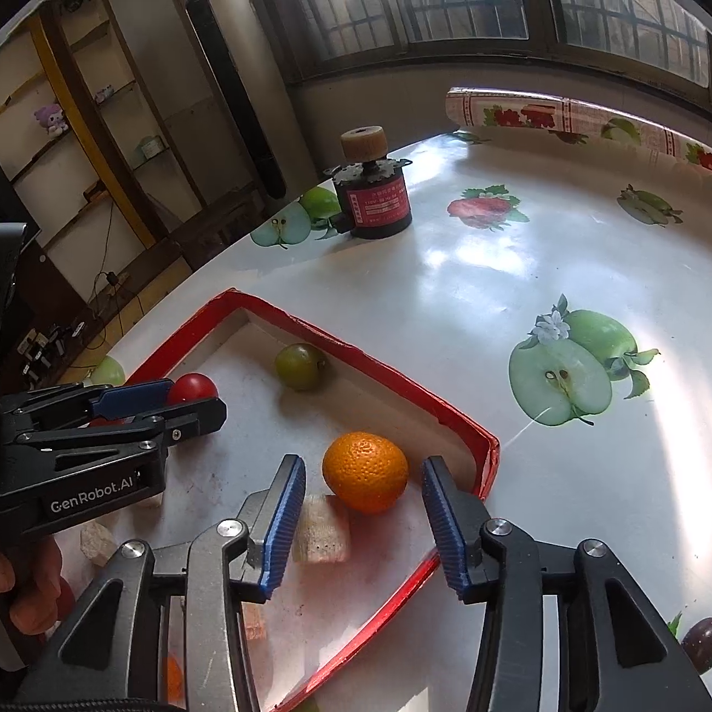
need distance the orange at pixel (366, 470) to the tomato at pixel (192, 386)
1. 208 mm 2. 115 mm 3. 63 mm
2. 115 mm

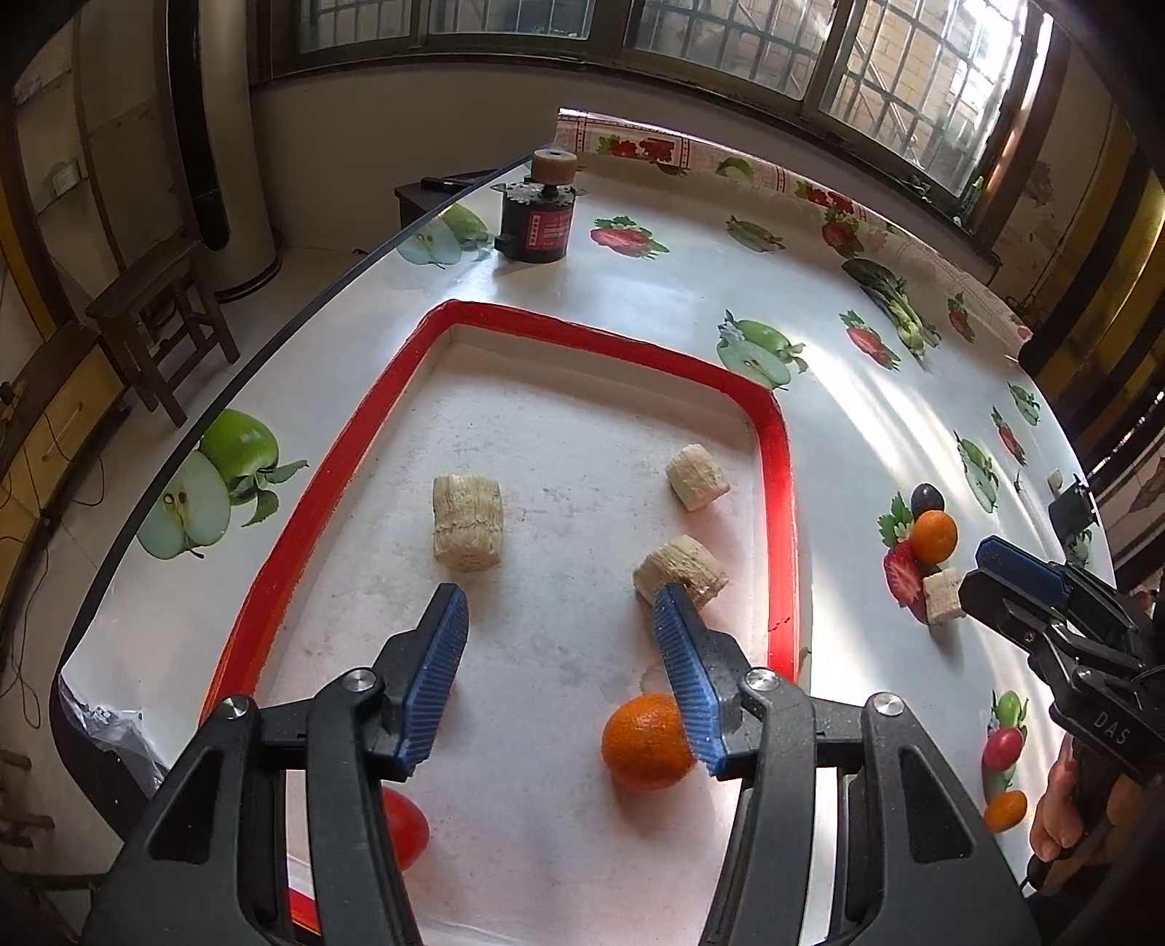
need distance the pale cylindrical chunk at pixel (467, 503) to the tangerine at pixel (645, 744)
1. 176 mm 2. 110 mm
2. 110 mm

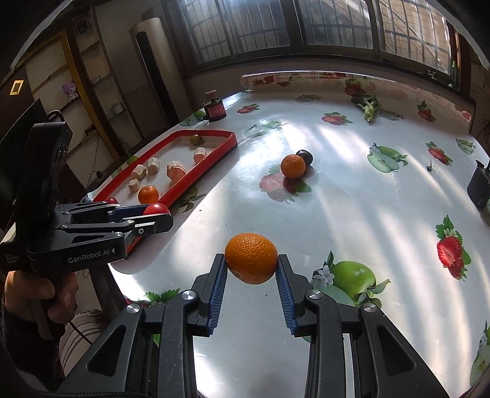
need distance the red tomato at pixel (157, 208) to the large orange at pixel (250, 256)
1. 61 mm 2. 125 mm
2. 125 mm

